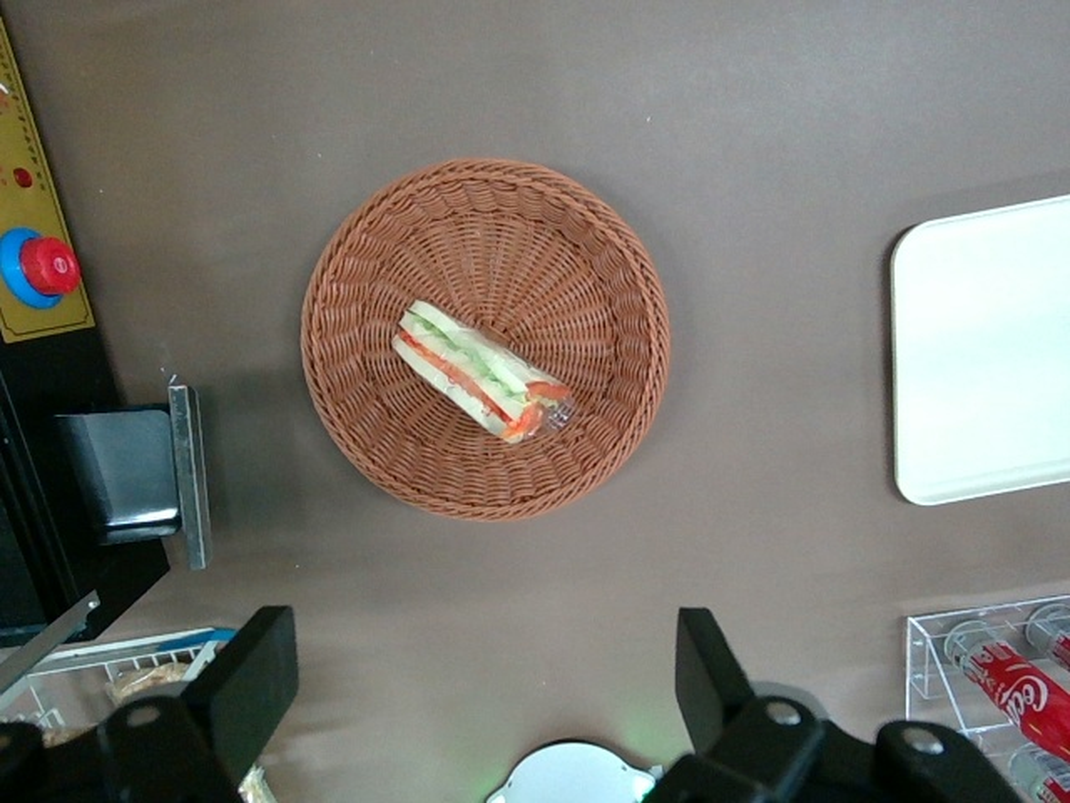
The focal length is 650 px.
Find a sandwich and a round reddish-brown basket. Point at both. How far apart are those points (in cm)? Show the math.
Sandwich: pixel (480, 373), depth ≈ 47.5 cm
Round reddish-brown basket: pixel (351, 251), depth ≈ 49.7 cm
Offset in the image plane ≈ 13.9 cm
Depth offset = 49.7 - 47.5 = 2.2 cm
Distance = √(offset in the image plane² + depth offset²) = √(13.9² + 2.2²) = 14.1 cm
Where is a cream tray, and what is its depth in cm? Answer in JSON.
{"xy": [987, 352], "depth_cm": 57.9}
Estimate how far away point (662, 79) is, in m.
0.510
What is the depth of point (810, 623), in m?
0.663
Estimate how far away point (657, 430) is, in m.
0.598
